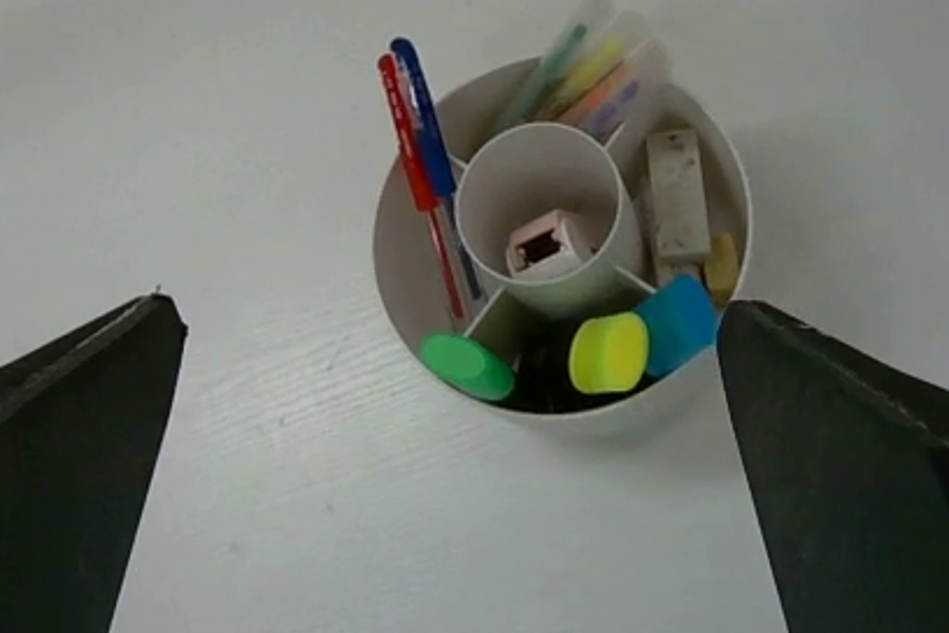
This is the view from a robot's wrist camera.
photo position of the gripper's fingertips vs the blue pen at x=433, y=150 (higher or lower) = lower
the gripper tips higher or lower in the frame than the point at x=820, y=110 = lower
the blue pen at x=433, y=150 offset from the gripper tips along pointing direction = 175mm
